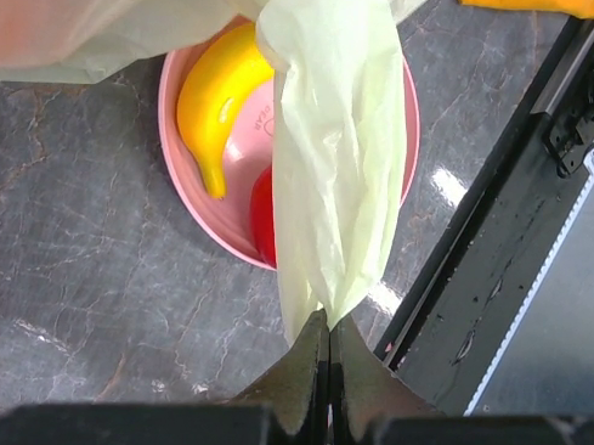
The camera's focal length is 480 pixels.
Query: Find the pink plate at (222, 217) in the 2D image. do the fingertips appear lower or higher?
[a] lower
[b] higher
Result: [a] lower
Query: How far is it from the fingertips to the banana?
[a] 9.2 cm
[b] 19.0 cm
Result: [b] 19.0 cm
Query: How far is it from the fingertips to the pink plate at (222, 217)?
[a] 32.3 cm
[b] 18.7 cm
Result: [b] 18.7 cm
